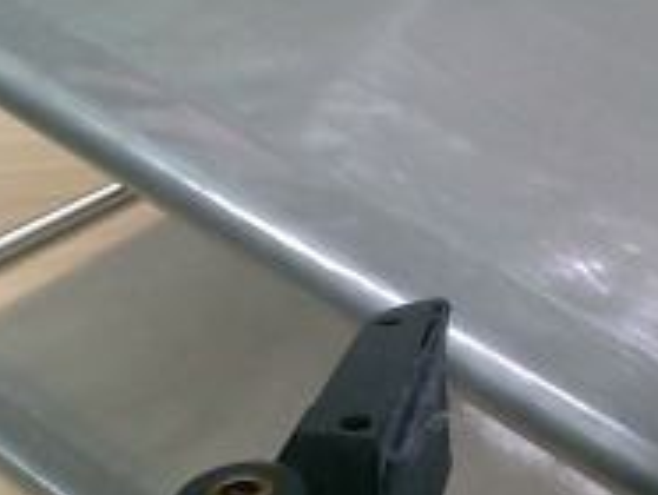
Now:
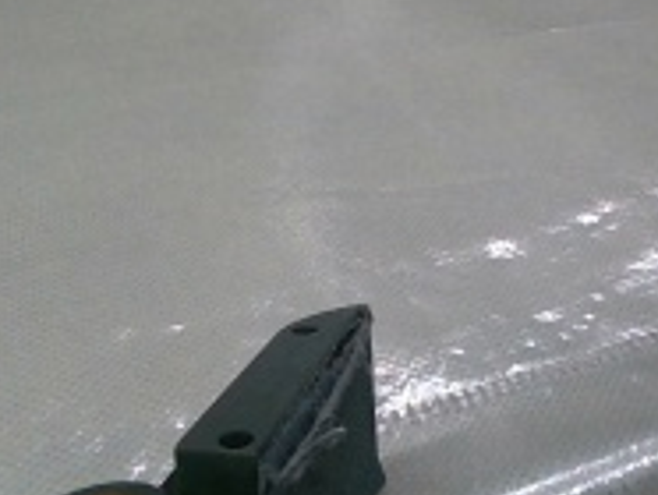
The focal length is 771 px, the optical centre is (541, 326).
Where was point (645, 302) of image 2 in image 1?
out of view
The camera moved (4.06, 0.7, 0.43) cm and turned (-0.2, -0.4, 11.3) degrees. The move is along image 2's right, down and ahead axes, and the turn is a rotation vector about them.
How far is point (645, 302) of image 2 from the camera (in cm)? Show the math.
Match in image 1: out of view, so can't triangulate
Depth by eye ≈ 20.3 cm
